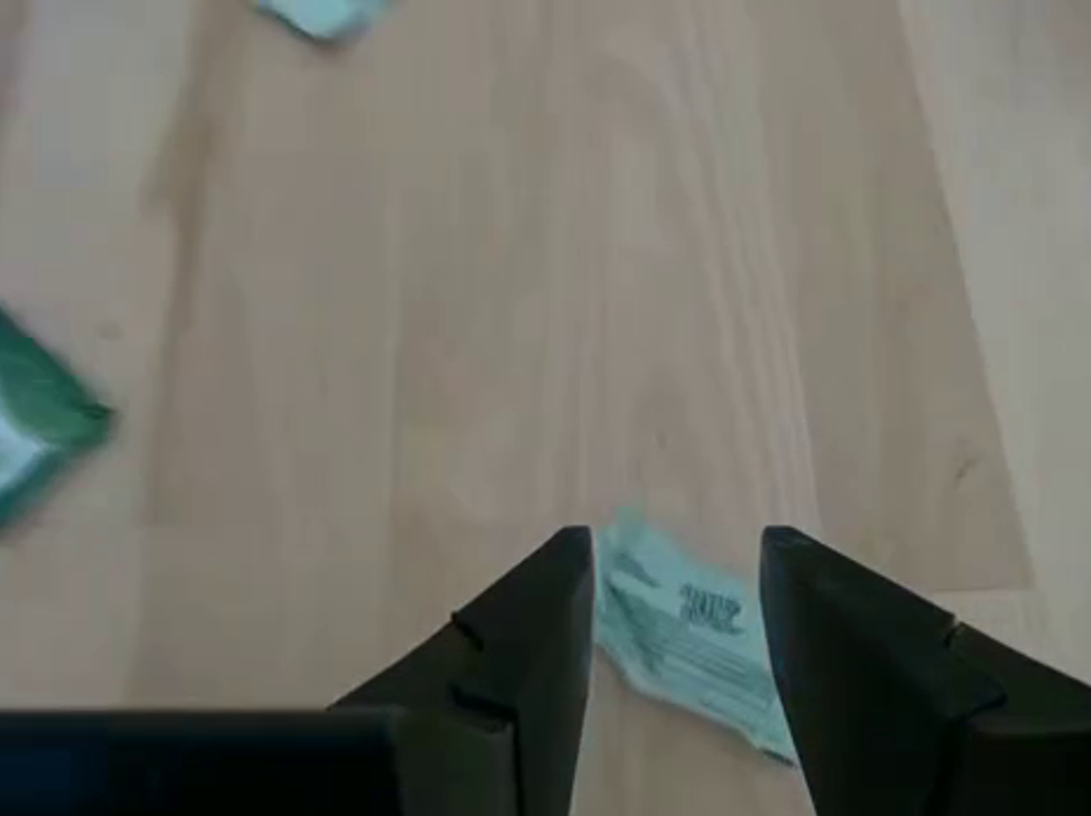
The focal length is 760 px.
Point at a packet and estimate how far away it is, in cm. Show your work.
Pixel: (679, 622)
Edges: (664, 700), (740, 576)
Span in the image = √((740 − 664)² + (700 − 576)²) = 145 px
Physical span ≈ 2.9 cm
Distance from the camera = focal length × physical span / span in the image = 760 × 2.9 / 145 = 15.2 cm
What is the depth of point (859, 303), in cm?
18.6
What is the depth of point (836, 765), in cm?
8.0
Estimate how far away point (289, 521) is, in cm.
15.2
